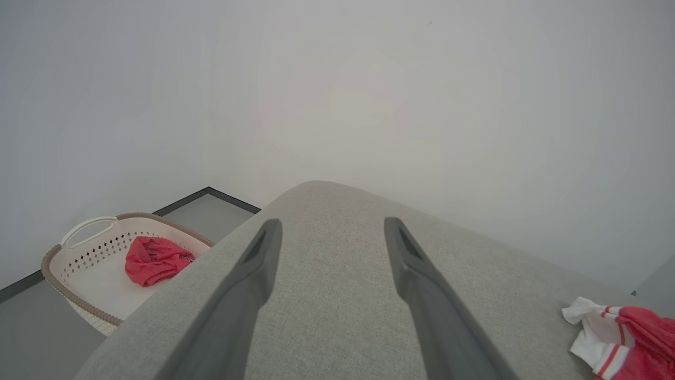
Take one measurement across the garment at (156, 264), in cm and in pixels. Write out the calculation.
Real span ≈ 11.7 cm
Edges: (145, 287), (168, 240)
Apparent span = √((168 − 145)² + (287 − 240)²) = 52 px
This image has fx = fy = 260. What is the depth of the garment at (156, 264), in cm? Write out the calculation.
Distance = focal length × real span / apparent span = 260 × 11.7 / 52 = 58.5 cm
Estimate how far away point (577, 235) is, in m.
0.640
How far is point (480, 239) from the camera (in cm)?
44.9
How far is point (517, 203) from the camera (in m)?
0.661
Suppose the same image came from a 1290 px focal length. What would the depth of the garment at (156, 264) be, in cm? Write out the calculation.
Distance = focal length × real span / apparent span = 1290 × 11.7 / 52 = 290.2 cm
